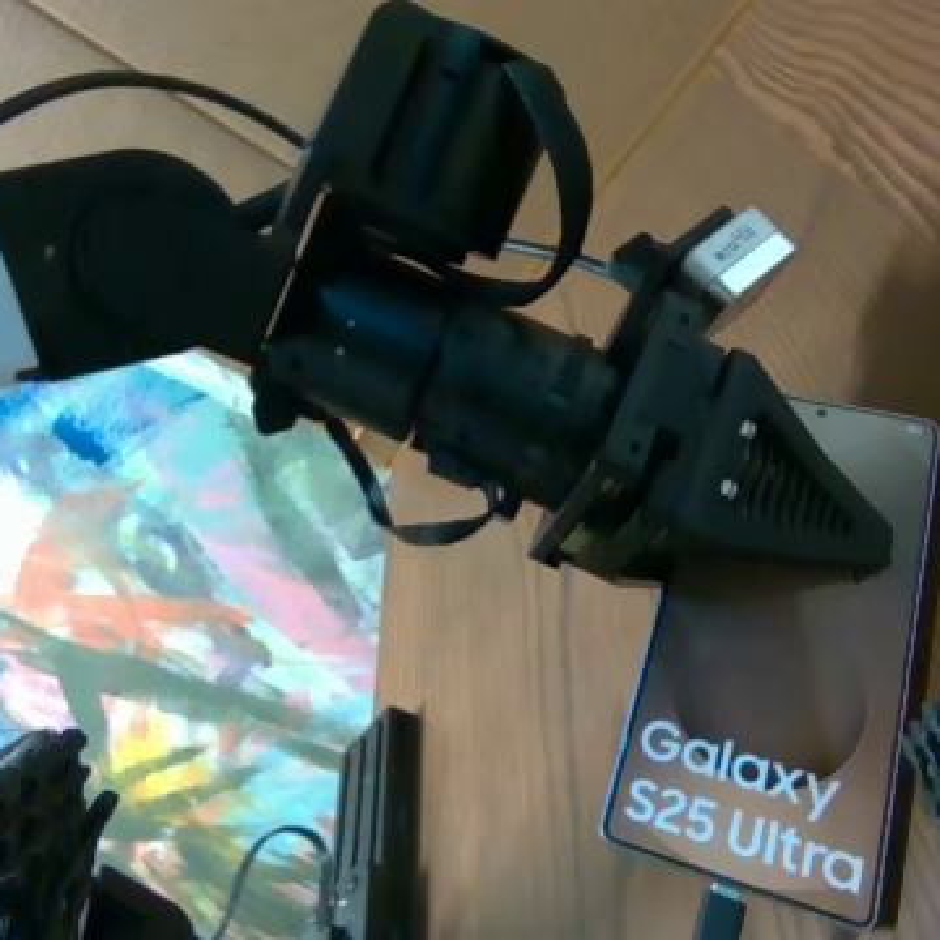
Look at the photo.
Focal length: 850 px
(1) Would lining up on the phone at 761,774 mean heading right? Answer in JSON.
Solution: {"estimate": true}
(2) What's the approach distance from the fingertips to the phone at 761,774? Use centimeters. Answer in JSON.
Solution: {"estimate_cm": 11.4}
